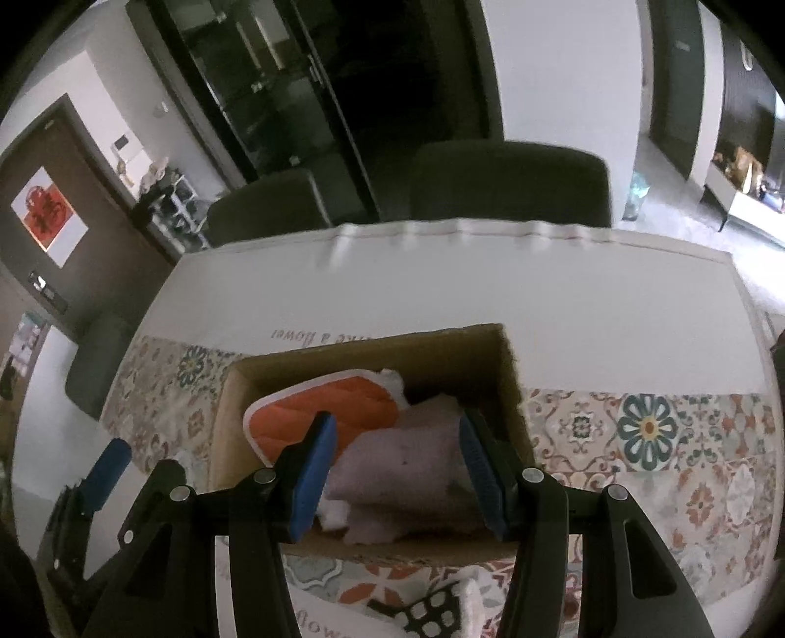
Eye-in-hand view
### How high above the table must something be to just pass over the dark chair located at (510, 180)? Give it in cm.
10.2 cm

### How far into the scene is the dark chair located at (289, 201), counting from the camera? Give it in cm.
59.4 cm

